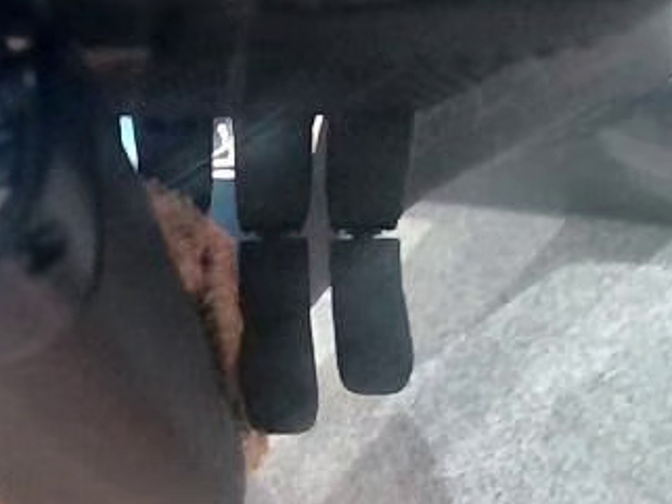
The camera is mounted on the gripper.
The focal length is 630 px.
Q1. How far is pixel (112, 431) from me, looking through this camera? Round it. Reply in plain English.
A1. The depth is 8 cm.

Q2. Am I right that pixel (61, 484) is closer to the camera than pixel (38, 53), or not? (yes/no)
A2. no

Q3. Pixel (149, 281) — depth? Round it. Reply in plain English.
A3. The depth is 8 cm.

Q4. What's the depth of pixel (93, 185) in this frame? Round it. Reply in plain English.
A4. Maybe 7 cm.

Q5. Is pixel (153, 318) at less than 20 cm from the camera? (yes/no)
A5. yes

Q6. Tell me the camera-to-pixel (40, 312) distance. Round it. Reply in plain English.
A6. It's 6 cm away.

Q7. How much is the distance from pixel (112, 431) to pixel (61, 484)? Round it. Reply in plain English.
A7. It's about 1 cm.

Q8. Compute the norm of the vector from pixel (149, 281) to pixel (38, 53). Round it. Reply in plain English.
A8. Somewhere around 3 cm.

